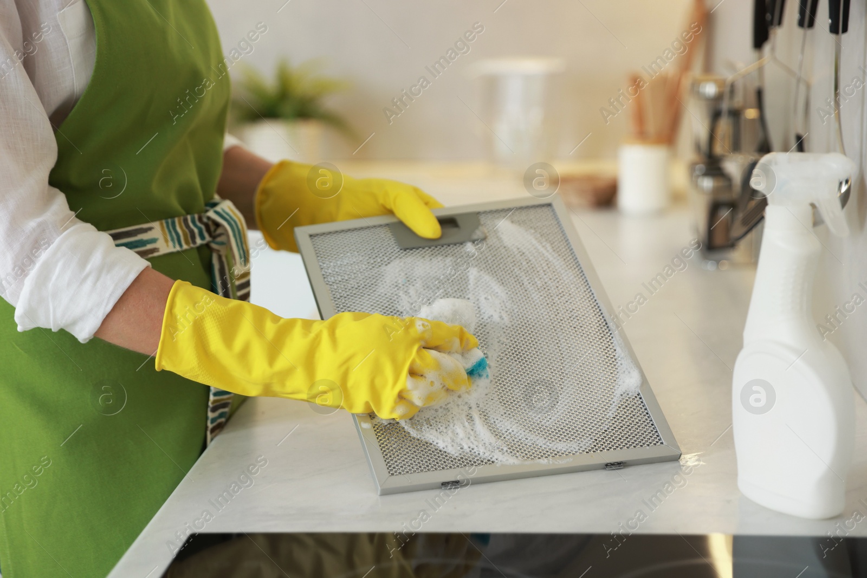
Prompt: need width of the kitchen hood filter at (519,337)
Reply in plain English.
Response: Best guess: 277 millimeters.

Prompt: How far is the yellow rubber glove at (312,354) from where the picture was taken? Reply in plain English.
Response: About 823 millimeters.

Prompt: How long is the white spray bottle from one end to the other? Reply in plain English.
Response: 265 millimeters end to end.

Prompt: what is distance of the striped apron tie to the camera
Reply in plain English.
Response: It's 981 millimeters away.

Prompt: Which of these two is further from the camera: the white spray bottle, the kitchen hood filter at (519,337)? Reply in plain English.
Response: The kitchen hood filter is farther.

Prompt: What distance separates the soapy sponge from the camera? Reply in plain English.
Response: Depth: 890 millimeters.

